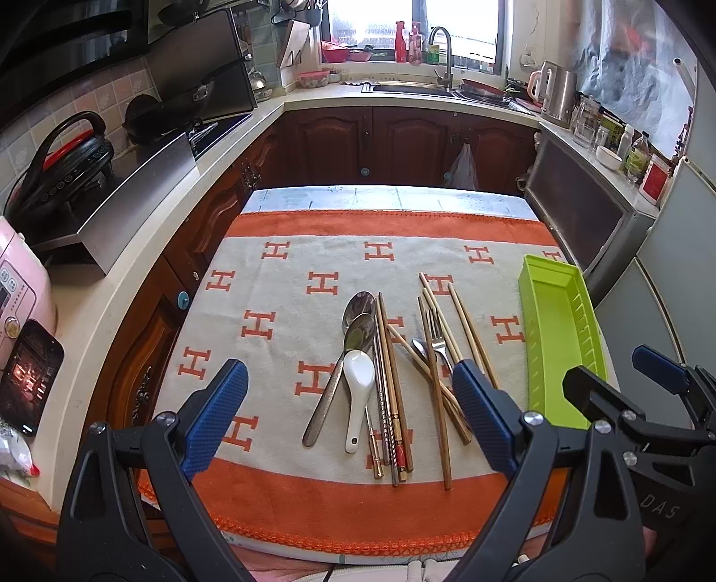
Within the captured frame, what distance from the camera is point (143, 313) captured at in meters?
0.366

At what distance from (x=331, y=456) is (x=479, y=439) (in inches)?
8.69

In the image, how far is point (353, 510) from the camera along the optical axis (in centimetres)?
20.6

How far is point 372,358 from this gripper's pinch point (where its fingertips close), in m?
0.206

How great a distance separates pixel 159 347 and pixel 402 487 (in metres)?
0.451

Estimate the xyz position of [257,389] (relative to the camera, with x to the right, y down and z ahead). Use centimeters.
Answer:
(-11.3, 13.1, 30.0)

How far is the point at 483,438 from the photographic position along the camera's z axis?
0.256ft

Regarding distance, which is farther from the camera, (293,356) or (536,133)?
(536,133)

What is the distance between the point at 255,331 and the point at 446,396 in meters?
0.257

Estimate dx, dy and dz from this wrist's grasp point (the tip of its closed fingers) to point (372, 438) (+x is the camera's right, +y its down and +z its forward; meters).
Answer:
(0.023, 0.132, 0.126)

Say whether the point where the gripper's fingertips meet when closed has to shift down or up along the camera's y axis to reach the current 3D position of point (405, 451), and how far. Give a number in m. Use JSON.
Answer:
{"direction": "down", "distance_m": 0.144}

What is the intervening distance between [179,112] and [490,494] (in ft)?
3.344

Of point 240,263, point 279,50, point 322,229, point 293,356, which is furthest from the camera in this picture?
point 279,50

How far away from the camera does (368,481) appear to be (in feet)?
0.746

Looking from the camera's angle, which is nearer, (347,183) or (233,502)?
(233,502)

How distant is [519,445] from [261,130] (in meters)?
0.918

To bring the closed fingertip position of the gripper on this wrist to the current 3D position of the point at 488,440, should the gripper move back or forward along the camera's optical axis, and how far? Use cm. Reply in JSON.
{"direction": "back", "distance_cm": 5.7}

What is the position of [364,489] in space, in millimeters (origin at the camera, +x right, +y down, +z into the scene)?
(14, 213, 222)

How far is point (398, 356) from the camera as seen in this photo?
1.071ft

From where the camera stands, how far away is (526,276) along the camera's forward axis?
0.355 metres

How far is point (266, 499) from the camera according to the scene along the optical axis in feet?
0.693

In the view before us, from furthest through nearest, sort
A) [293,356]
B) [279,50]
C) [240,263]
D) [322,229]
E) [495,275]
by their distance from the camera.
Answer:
1. [279,50]
2. [322,229]
3. [240,263]
4. [495,275]
5. [293,356]

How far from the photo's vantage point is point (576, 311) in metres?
0.329

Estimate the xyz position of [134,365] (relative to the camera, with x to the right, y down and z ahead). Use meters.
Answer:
(-0.359, 0.141, 0.336)

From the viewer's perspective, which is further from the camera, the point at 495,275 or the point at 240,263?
the point at 240,263

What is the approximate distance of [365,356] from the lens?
31.6 centimetres

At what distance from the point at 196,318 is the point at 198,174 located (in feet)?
1.060
